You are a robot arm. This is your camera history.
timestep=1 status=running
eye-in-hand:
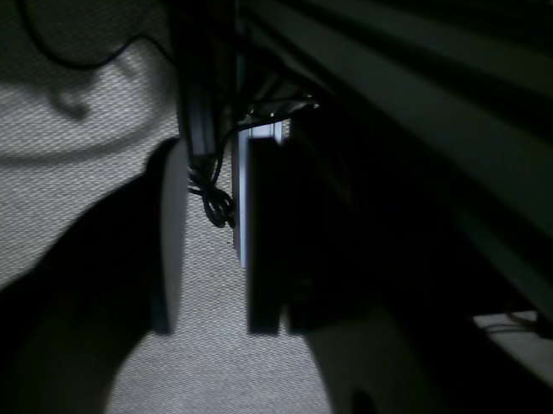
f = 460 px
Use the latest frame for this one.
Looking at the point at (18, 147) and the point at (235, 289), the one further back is the point at (235, 289).
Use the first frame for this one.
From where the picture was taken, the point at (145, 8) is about 56.0 centimetres away.
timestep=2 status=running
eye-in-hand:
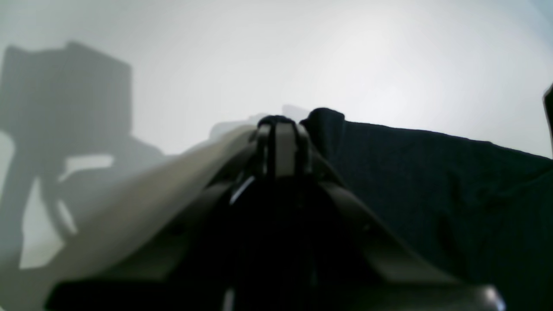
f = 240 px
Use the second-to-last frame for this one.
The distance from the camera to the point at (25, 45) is 55.2 centimetres.
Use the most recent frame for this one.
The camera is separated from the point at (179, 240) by 5.9 centimetres.
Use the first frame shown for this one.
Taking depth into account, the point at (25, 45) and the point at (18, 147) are 14.3 centimetres apart.
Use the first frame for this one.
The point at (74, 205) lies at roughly 67.2 centimetres from the camera.
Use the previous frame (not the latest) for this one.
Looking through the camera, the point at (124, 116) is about 62.1 centimetres away.
